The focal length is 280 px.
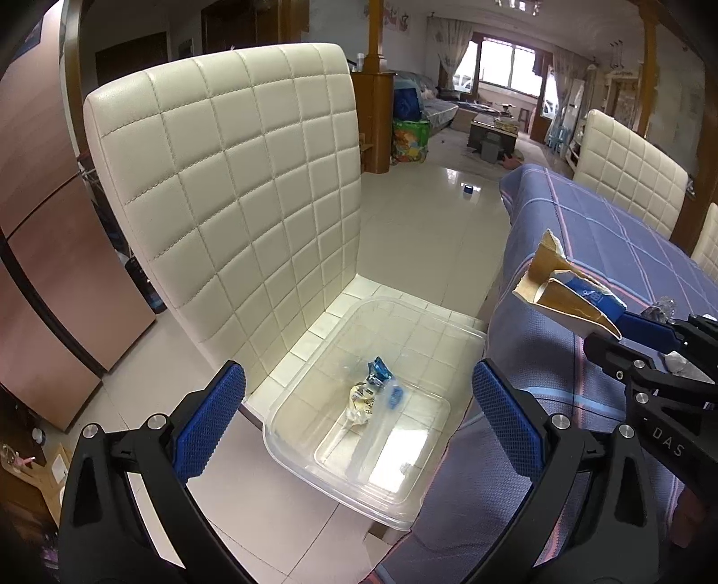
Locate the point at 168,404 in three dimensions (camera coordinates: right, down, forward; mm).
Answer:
(-738, 451, 822)

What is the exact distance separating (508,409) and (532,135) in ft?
19.771

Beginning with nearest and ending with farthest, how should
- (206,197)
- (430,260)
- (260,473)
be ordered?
(206,197) → (260,473) → (430,260)

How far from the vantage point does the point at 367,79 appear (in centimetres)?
164.1

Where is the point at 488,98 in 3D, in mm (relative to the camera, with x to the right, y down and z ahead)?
(2636, -3863, 4178)

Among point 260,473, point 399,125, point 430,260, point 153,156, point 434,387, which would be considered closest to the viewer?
point 153,156

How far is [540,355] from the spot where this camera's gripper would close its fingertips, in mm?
142

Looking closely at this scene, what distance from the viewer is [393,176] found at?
215.6 centimetres

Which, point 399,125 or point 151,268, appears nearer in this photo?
point 151,268

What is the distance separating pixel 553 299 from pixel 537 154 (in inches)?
185.44

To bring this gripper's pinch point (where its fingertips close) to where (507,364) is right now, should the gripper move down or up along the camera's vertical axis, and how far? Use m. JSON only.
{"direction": "down", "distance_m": 0.026}

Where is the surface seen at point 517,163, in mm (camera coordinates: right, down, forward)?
(1836, -1448, 2578)

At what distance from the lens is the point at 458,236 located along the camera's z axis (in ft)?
5.212

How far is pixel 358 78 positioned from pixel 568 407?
89.50 inches

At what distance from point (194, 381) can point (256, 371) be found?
0.706 m

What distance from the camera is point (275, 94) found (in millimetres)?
271

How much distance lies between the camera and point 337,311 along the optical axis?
0.585 m

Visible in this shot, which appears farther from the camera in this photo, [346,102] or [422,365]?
[422,365]

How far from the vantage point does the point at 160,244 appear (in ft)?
0.693

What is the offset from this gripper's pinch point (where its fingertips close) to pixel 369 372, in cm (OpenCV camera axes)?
(2.1, 11.2, 34.0)

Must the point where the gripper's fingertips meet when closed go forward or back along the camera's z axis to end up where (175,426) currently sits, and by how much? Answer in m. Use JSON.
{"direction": "back", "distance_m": 0.068}

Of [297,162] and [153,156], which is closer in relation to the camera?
[153,156]

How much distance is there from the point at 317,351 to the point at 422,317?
16.1 cm

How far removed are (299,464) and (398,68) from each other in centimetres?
490.7

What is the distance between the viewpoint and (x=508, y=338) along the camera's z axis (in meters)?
0.219

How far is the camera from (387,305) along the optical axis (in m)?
0.402

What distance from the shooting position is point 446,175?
2.237 m
